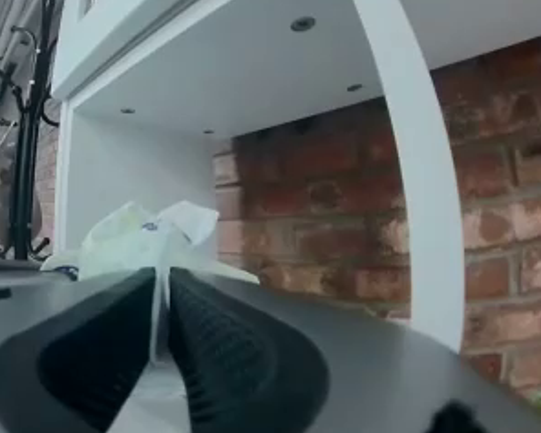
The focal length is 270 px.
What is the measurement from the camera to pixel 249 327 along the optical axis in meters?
0.082

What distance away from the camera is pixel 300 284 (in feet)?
1.461

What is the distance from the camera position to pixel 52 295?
0.224ft

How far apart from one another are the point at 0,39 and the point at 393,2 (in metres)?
2.626

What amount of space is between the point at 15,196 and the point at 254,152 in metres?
0.528

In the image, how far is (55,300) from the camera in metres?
0.066

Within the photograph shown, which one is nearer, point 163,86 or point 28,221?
point 163,86

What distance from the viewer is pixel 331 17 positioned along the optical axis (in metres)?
0.141

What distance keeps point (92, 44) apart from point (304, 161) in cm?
33.3

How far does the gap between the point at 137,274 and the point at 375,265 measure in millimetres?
348

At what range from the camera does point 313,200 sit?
42.5cm

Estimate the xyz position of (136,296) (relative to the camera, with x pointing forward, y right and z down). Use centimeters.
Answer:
(9.8, -4.8, 3.3)

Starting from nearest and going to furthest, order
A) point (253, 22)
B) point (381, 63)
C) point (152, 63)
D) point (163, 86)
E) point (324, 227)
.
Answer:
1. point (381, 63)
2. point (253, 22)
3. point (152, 63)
4. point (163, 86)
5. point (324, 227)

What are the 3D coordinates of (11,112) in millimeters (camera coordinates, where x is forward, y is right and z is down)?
(1627, -2285, -834)

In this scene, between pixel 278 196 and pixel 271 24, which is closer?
pixel 271 24

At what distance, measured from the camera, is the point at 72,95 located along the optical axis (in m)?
0.205

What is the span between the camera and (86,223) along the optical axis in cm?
22.9
